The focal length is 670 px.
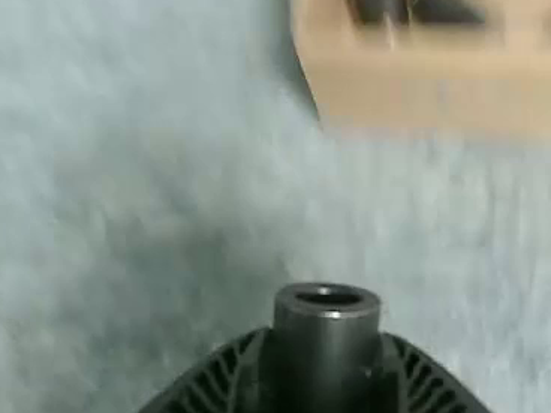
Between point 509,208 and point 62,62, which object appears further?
point 62,62

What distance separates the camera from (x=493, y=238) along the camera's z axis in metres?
0.23

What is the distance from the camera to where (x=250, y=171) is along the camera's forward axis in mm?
261

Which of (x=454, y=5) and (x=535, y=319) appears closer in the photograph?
(x=535, y=319)

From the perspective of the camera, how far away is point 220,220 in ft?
0.84

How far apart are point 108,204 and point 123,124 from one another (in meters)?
0.04

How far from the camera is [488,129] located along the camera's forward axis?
0.780ft

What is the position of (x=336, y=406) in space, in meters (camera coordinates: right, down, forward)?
(0.010, 0.033, 0.110)

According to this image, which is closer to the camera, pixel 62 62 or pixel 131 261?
pixel 131 261

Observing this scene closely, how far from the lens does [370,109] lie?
0.789ft

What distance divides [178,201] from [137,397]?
7.3 centimetres

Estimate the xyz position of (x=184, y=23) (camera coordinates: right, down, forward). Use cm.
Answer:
(-3.8, -7.8, 29.5)

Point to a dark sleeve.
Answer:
[321, 410]

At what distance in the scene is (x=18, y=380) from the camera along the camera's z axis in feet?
0.82

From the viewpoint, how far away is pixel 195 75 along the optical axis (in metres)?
0.28

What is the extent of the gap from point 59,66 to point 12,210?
65 millimetres

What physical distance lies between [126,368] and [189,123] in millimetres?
97

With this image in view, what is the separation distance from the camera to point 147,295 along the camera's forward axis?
25.2 centimetres
